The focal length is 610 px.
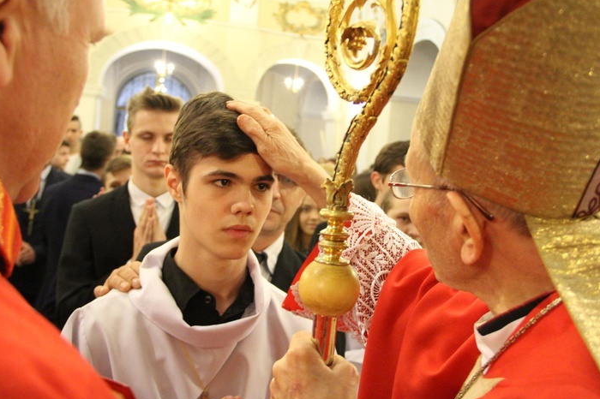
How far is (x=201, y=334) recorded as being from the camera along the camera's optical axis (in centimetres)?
182

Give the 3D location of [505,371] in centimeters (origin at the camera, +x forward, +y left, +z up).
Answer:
(114, -38, -32)

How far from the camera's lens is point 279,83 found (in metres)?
18.6

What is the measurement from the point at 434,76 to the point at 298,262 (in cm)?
175

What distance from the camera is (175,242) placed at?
6.88ft

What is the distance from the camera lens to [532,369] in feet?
3.52

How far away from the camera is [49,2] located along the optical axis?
87cm

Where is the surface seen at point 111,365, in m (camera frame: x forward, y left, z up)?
(1.73, 0.53, -0.47)

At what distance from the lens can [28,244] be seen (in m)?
3.82

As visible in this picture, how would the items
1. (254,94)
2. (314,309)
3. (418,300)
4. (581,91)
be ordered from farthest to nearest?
(254,94) > (418,300) > (314,309) > (581,91)

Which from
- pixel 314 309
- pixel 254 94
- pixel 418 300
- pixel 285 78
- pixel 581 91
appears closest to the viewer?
pixel 581 91

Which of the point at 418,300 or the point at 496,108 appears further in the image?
the point at 418,300

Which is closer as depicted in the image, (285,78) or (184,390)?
(184,390)

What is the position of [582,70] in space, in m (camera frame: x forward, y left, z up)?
(1.07, -0.50, 0.23)

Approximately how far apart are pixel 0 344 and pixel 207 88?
62.2 ft

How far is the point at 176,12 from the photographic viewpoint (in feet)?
44.7

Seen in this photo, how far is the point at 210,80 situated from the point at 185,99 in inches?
59.0

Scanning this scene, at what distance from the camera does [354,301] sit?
1345 mm

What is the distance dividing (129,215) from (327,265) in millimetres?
1792

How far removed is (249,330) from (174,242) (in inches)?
16.5

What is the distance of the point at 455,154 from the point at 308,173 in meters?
0.72

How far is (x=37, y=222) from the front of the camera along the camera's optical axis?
13.0 ft

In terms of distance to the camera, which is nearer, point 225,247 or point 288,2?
point 225,247
